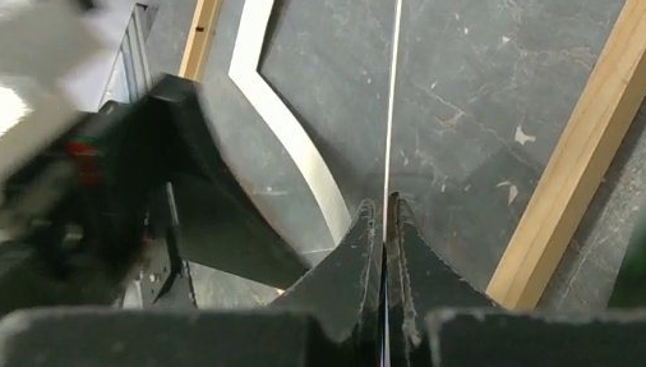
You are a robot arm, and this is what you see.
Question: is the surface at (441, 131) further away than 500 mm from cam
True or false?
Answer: False.

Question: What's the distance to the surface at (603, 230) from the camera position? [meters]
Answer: 0.198 m or so.

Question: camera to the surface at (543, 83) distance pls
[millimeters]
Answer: Around 222 mm.

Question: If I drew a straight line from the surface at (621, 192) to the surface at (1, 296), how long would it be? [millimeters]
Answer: Roughly 212 mm in a straight line.

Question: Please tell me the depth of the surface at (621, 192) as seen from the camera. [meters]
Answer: The surface at (621, 192) sits about 0.192 m away.

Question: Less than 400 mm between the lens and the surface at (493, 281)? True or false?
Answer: True.

